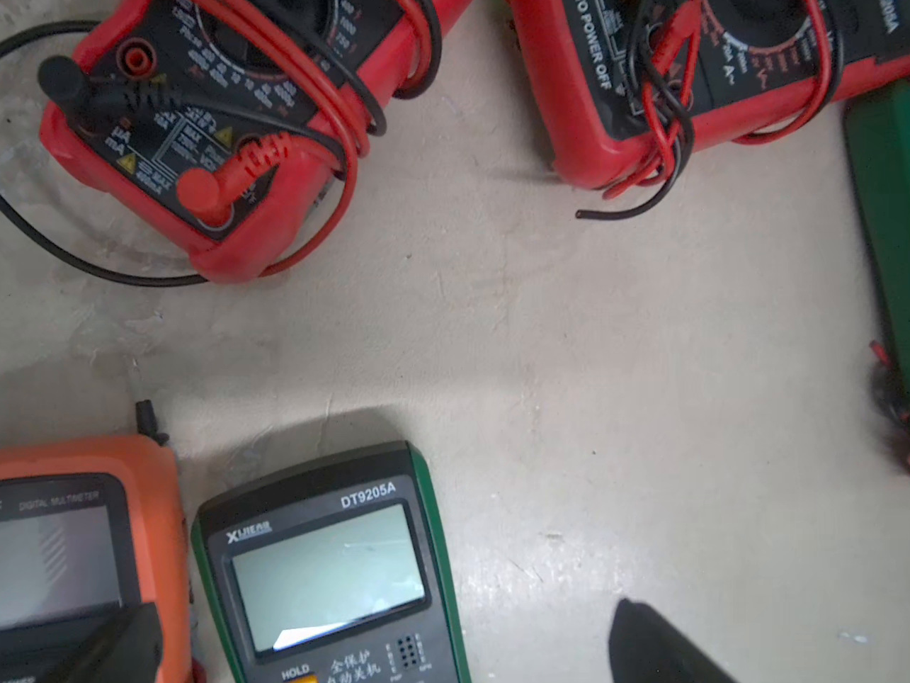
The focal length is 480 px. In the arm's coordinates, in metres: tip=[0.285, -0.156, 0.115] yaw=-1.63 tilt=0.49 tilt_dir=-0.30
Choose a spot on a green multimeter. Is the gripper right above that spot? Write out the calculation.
Green multimeter: pixel (321, 548)
Spot straight below the gripper: (362, 514)
Error right in the image ≈ -0.014 m
Error up in the image ≈ -0.011 m
Image right, in the arm's axes = (cos(yaw), sin(yaw)) = (cos(-1.63), sin(-1.63)) = (-0.059, -0.998)
Image up, in the arm's axes = (-sin(yaw), cos(yaw)) = (0.998, -0.059)
Move = error right · image right + error up · image up = -0.014 · (-0.059, -0.998) + (-0.011) · (0.998, -0.059) = (-0.010, 0.015) m
Goal = tip + move = (0.285, -0.156) + (-0.010, 0.015) = (0.275, -0.141) m
Length of the move = √((-0.010)² + 0.015²) = 0.018 m
Lined up (within 0.02 m)? 0.018 < 0.02, so yes
